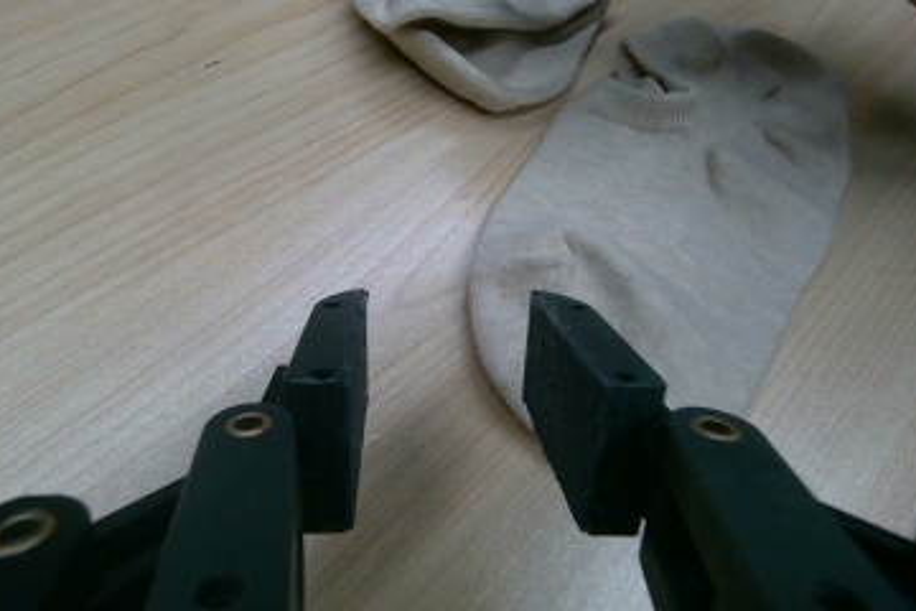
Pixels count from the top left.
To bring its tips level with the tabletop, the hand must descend 26 mm.
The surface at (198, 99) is 0 mm above the tabletop.
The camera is 128 mm above the tabletop.
